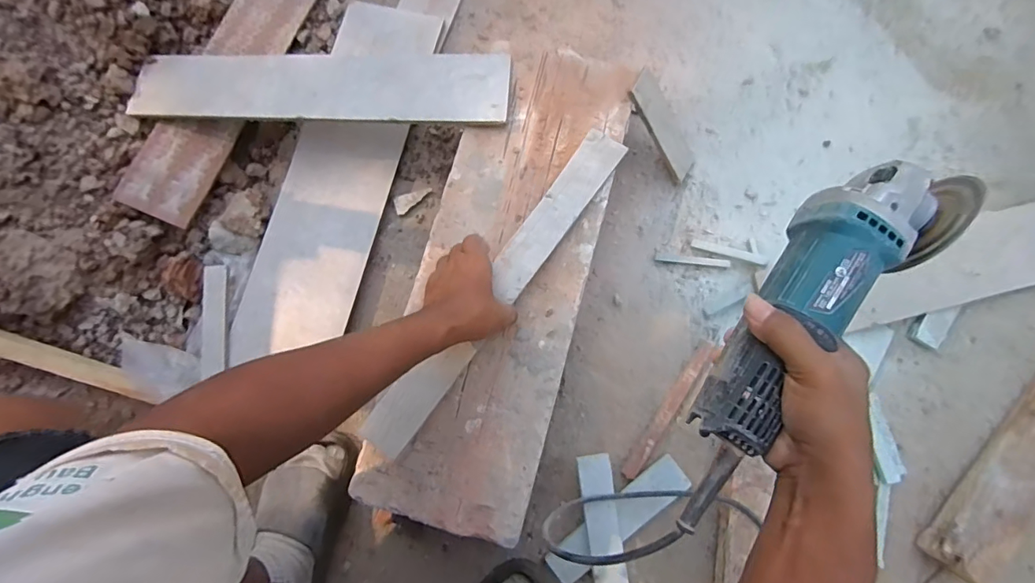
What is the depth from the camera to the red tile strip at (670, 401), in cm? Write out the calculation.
Opposite edges: (713, 342), (625, 478)
True size across the view ≈ 20.7 cm
Size in pixels = sqrt((713 - 625)^2 + (478 - 342)^2) = 162 px
Focal length ≈ 480 px
Depth = focal length * true size / size in pixels = 480 * 20.7 / 162 = 61.3 cm
